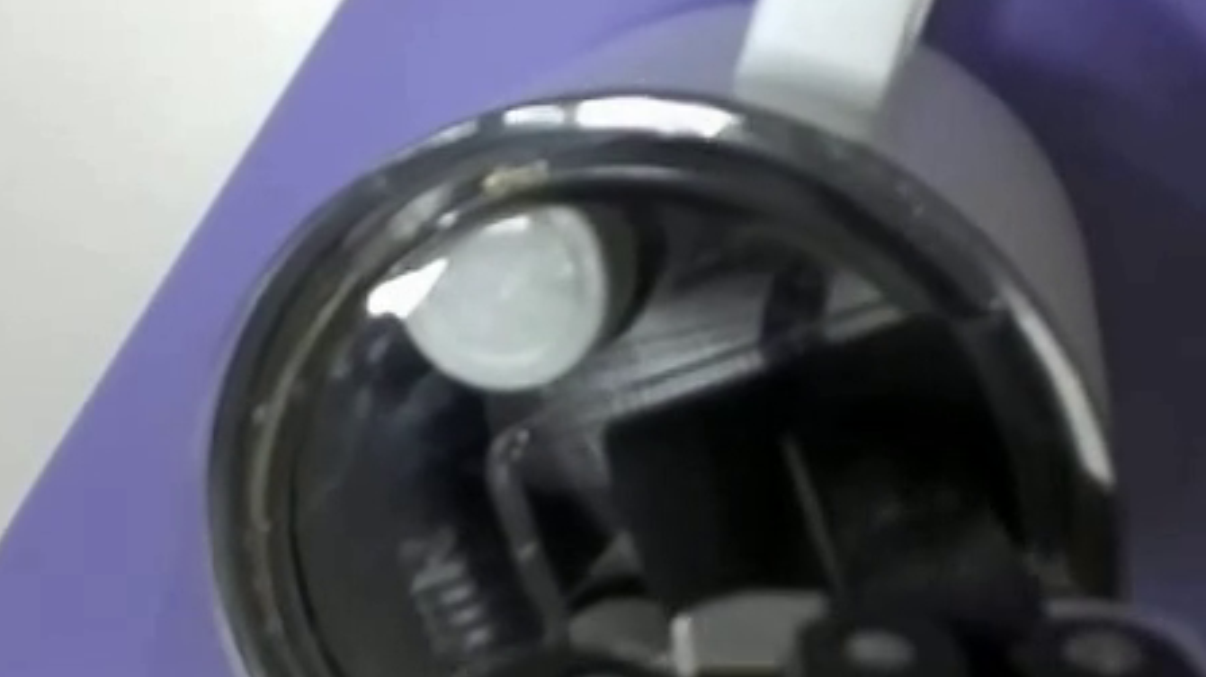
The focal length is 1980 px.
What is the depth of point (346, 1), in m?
0.279
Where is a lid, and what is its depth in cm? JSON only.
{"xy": [654, 373], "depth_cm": 18.9}
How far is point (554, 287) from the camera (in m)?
0.186
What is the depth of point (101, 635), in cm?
31.4
